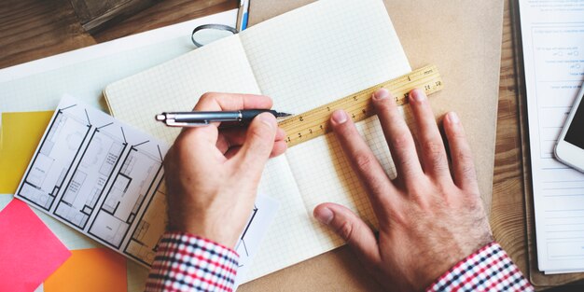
[request] Quick one: the architectural floor plan at (114, 185) or the pen clip, which is farther out from the camera?
[reply] The architectural floor plan
[request] How far is the spot at (273, 174) away from the architectural floor plan at (114, 185), in inches?
[reply] Approximately 6.0 in
[request] What distance separates the grid paper page at (181, 86) from the camera, in inches?
[reply] Approximately 21.7 in
[request] Please estimate how far the wooden ruler at (358, 104) lies from the pen clip at (185, 124). I need it in inches.
[reply] Approximately 6.7 in
[request] Give the 3D distance separating the grid paper page at (181, 86) and the pen at (213, 117). I need it in inches.
[reply] Approximately 3.4 in
[request] Who's closer to the camera, the spot at (273, 174) or the spot at (247, 178)?
[reply] The spot at (247, 178)
[request] Camera distance of the wooden ruler, in inches?
[reply] Approximately 21.6 in
[request] Looking at this photo, is the spot at (19, 3) or the pen at (213, 117) farther from where the picture was taken?
[reply] The spot at (19, 3)
